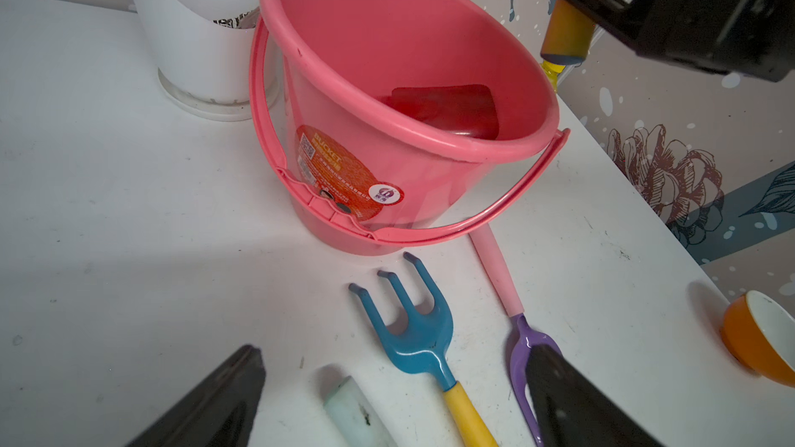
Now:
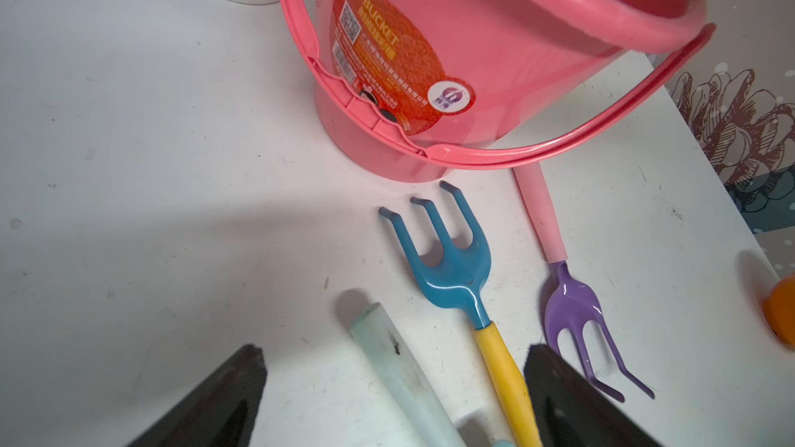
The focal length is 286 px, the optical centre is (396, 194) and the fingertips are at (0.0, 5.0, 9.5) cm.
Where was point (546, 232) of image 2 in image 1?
[503, 289]
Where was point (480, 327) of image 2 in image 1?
[447, 389]
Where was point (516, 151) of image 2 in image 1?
[446, 228]
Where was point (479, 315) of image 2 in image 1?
[445, 376]
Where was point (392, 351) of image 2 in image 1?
[363, 422]
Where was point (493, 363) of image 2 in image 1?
[462, 424]
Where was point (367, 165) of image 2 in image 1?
[336, 245]
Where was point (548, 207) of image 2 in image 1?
[501, 265]
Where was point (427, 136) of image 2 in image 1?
[378, 220]
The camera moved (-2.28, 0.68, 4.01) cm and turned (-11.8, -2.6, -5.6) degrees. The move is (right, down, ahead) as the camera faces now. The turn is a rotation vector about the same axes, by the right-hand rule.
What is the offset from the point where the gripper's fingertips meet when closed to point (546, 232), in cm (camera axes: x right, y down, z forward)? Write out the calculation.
In image 1: (503, 289)
Lens distortion: small
With the camera's turn undone = (503, 289) rotated by (11.8, 2.6, 5.6) degrees = (506, 238)
Shift in x = 506 - 546 = -40 px
Pixels from centre = 506 - 396 = 110 px
Depth = (focal length * move right - pixels from centre * move ahead) / shift = (286 * (-2.28) - 110 * 4.01) / (-40) = (-652.08 - 441.1) / (-40) = -1093.18 / (-40) = 27.3 cm
Right of the camera ~ 14.4 cm
Down from the camera ~ 3.4 cm
Offset = (right, down, depth) - fingertips = (14.4, 3.4, 27.3) - (0.0, 5.0, 9.5) = (14.4, -1.6, 17.8) cm
Between the fingers? no
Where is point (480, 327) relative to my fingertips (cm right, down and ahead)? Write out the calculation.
In image 1: (447, 389)
Lens distortion: small
With the camera's turn undone = (447, 389) rotated by (11.8, 2.6, 5.6) degrees = (440, 318)
Shift in x = 440 - 480 = -40 px
Pixels from centre = 440 - 396 = 44 px
Depth = (focal length * move right - pixels from centre * move ahead) / shift = (286 * (-2.28) - 44 * 4.01) / (-40) = (-652.08 - 176.44) / (-40) = -828.52 / (-40) = 20.7 cm
Right of the camera ~ 6.1 cm
Down from the camera ~ 9.0 cm
Offset = (right, down, depth) - fingertips = (6.1, 9.0, 20.7) - (0.0, 5.0, 9.5) = (6.1, 4.0, 11.2) cm
Between the fingers? no
